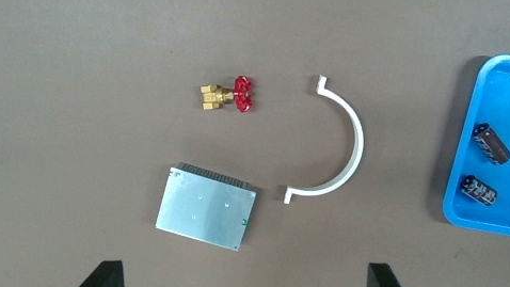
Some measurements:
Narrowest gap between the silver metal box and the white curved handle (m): 0.043
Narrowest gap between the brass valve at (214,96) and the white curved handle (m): 0.089
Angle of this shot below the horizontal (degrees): 78
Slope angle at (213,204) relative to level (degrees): 1
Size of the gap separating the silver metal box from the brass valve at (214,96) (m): 0.088
